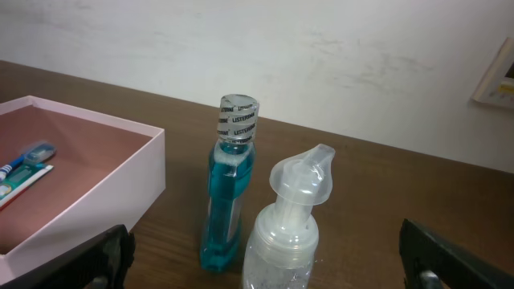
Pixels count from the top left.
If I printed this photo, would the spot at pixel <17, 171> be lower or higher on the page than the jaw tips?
In the photo, the spot at pixel <17, 171> appears higher than the jaw tips.
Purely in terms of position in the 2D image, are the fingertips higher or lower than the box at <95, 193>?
In the 2D image, the fingertips appear lower than the box at <95, 193>.
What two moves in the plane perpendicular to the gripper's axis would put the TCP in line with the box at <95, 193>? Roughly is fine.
Move the gripper 13 cm left and 6 cm down.
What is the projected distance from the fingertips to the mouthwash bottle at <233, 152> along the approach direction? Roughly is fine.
Around 12 cm forward.
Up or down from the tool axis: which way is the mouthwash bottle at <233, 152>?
The gripper should go down.
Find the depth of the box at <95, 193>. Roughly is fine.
Somewhere near 21 cm.
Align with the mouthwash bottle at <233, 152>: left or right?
The answer is left.
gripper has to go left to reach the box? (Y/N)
Y.
